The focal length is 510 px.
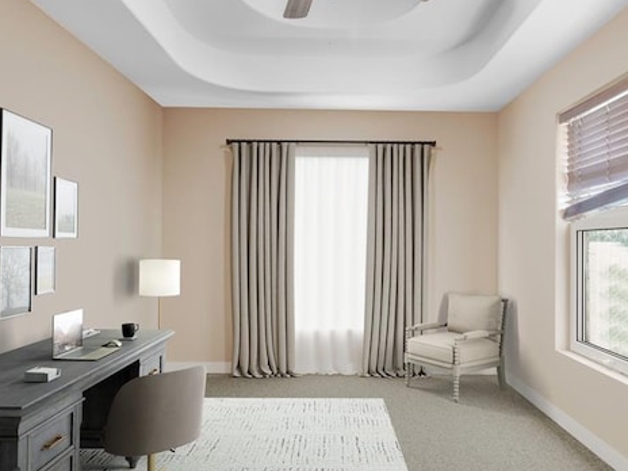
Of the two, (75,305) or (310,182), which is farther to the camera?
(310,182)

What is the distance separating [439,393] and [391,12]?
3170 mm

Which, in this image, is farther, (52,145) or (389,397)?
(389,397)

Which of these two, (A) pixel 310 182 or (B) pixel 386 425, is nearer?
(B) pixel 386 425

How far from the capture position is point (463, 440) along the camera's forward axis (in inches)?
132

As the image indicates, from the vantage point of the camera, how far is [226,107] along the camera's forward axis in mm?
5153

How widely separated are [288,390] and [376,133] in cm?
266

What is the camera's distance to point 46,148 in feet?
10.1

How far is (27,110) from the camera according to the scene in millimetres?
2912

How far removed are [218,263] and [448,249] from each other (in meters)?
2.36

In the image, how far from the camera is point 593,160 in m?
3.33

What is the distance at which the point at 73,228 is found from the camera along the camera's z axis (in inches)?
135

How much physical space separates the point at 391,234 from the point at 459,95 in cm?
146

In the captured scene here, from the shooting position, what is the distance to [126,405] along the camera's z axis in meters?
2.32

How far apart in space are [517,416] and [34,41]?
412cm

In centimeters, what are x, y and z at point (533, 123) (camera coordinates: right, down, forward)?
(186, -94, 421)

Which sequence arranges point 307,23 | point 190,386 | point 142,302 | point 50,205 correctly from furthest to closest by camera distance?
point 142,302 → point 307,23 → point 50,205 → point 190,386

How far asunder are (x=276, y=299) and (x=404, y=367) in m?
1.44

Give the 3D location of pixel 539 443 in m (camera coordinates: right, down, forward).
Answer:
(1.50, 1.38, 3.29)

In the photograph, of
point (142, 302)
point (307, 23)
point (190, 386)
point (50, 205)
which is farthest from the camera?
point (142, 302)

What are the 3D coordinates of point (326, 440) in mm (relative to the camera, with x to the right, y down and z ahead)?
(90, 1381, 3395)

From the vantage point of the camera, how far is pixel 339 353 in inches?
203

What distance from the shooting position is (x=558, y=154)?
3.75 metres
